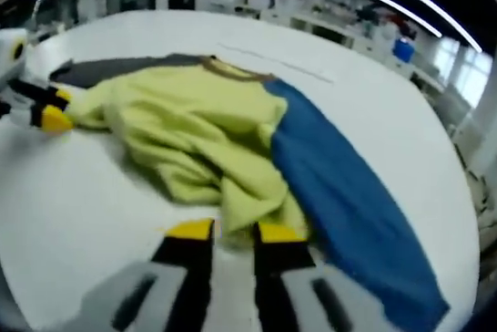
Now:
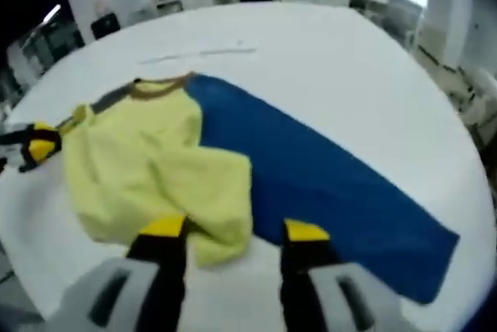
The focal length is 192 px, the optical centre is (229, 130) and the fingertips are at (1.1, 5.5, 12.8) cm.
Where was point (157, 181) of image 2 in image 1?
[210, 148]
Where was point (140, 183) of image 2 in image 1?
[192, 143]
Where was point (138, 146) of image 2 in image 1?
[201, 112]
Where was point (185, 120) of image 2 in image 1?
[258, 111]
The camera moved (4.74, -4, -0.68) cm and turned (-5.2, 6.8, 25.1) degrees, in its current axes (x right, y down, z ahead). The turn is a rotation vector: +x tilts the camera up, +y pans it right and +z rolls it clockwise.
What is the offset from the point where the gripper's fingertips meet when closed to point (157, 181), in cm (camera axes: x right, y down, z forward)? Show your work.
In image 1: (210, 148)
Lens distortion: too large to triangulate
Depth ~ 16.1 cm
Right of the camera ~ -6.5 cm
Down from the camera ~ 4.5 cm
Offset = (right, down, depth) - fingertips = (-6.5, 4.5, 16.1) - (1.1, 5.5, 12.8) = (-7.6, -1.0, 3.3) cm
Would the fingertips close on that exact spot? no
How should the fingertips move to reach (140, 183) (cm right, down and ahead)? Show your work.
In image 1: (192, 143)
Lens distortion: too large to triangulate
Depth ~ 15.6 cm
Right of the camera ~ -8.1 cm
Down from the camera ~ 4.8 cm
Offset = (right, down, depth) - fingertips = (-8.1, 4.8, 15.6) - (1.1, 5.5, 12.8) = (-9.2, -0.7, 2.8) cm
Would the fingertips close on that exact spot? no
